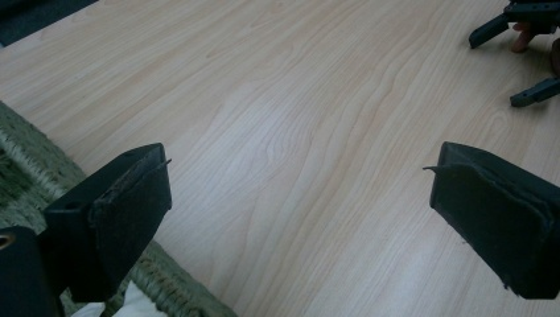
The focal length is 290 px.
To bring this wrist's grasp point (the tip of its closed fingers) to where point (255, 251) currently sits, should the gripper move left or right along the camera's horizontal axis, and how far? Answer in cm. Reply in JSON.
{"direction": "left", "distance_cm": 2.9}

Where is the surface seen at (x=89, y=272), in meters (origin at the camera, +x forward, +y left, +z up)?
(0.061, 0.041, -0.024)

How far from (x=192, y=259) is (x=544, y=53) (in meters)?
0.483

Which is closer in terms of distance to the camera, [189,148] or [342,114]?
[189,148]

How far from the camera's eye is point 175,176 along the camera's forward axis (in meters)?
0.257

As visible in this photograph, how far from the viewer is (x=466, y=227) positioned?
0.079 m

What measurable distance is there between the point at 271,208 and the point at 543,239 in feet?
0.659

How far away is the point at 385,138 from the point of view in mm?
288

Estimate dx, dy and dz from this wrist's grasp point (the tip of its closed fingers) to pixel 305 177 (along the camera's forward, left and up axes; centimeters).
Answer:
(15.1, -1.3, -1.5)

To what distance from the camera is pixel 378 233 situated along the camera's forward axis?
24.0cm

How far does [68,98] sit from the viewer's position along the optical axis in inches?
11.57

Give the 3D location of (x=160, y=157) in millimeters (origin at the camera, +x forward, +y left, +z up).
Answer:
(88, 37, 0)

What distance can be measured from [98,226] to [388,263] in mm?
221

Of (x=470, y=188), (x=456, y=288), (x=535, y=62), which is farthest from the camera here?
(x=535, y=62)

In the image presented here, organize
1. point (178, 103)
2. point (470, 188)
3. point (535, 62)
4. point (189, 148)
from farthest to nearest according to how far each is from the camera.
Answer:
point (535, 62) > point (178, 103) > point (189, 148) > point (470, 188)

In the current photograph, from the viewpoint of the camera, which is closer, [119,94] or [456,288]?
[456,288]

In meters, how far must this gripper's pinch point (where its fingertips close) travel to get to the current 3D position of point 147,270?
0.075

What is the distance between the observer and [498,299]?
21.9cm

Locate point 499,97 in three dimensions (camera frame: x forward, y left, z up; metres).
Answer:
(0.324, -0.250, 0.070)

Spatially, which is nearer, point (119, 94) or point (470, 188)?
point (470, 188)

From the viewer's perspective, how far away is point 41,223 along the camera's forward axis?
0.741 ft

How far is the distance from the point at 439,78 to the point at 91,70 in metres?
0.395

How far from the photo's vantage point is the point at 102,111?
0.288 m

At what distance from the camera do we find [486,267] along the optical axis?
0.754ft

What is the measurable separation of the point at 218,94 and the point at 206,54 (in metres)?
0.063

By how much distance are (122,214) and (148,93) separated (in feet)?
0.882

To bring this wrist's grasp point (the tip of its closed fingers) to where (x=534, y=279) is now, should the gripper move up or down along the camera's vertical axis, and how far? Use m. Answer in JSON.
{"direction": "down", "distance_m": 0.023}
